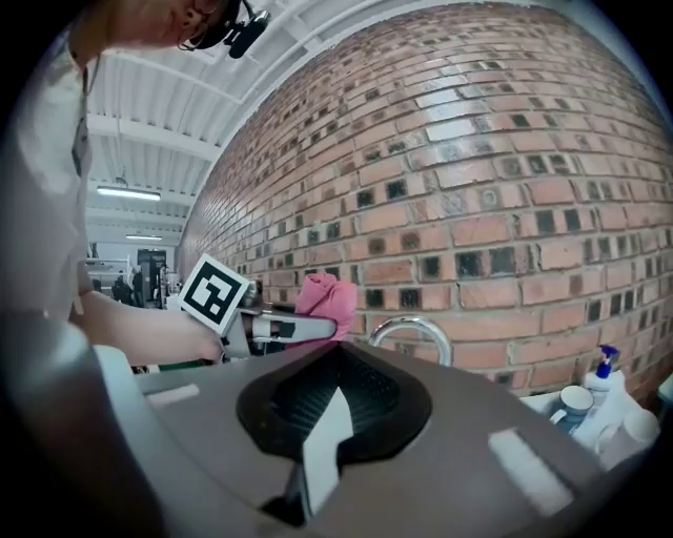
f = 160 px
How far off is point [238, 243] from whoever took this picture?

Point [238, 243] sits about 78.5 centimeters away.

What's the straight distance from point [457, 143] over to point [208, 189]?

They're about 224.4 centimeters apart.

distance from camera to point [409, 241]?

Roughly 31.4 centimeters.

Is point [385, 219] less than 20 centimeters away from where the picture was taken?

no

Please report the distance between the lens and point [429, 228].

Approximately 29.1 centimeters.

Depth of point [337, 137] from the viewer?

Roughly 42.1 centimeters from the viewpoint.

